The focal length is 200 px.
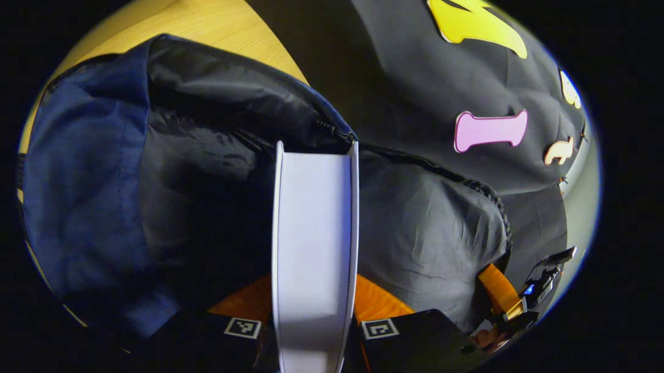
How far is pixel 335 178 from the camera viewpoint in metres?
0.10

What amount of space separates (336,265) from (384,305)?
40mm

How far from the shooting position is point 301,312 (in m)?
0.08

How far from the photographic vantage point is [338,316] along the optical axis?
0.266 ft

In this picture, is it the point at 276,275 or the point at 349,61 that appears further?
the point at 349,61

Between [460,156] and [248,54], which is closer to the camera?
[248,54]

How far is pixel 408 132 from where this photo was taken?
17.05 inches

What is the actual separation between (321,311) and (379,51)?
46.1 cm

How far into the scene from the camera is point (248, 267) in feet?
0.43

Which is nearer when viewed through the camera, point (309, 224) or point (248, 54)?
point (309, 224)

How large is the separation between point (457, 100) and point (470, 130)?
9.7 cm

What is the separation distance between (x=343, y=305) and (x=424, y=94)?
0.46 m

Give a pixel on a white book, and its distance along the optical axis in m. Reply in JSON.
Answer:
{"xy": [314, 237], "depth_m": 0.090}

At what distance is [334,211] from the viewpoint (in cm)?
9.4

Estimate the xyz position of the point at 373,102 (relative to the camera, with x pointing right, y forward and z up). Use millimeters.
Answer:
(99, 399, 217)

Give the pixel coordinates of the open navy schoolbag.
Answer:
[86,175]

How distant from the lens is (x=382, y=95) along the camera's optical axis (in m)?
0.38

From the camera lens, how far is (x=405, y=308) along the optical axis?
0.08 metres

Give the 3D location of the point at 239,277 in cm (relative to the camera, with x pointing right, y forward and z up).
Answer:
(-7.0, 12.2, -8.0)
